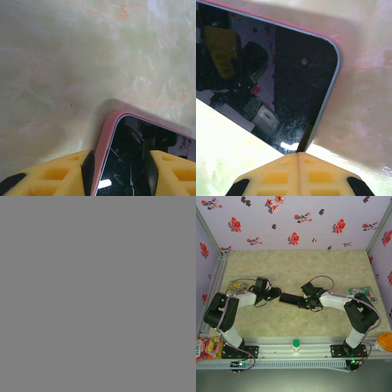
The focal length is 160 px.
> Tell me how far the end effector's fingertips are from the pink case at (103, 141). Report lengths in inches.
~0.8 inches
